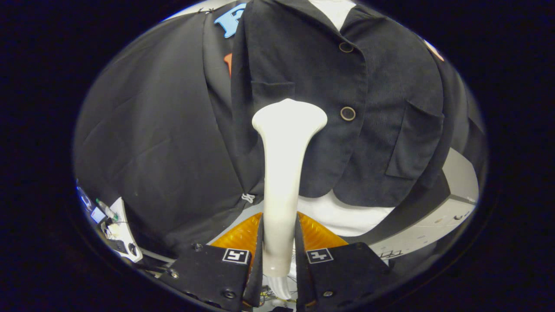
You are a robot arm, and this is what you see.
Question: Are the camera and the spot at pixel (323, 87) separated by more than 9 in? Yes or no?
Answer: no

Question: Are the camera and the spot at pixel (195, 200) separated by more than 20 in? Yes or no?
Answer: yes

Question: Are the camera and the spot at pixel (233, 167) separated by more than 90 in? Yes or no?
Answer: no

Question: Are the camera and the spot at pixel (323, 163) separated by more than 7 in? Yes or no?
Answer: yes

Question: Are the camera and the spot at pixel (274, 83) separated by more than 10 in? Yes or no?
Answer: no

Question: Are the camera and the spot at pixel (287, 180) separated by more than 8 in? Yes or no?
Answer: no

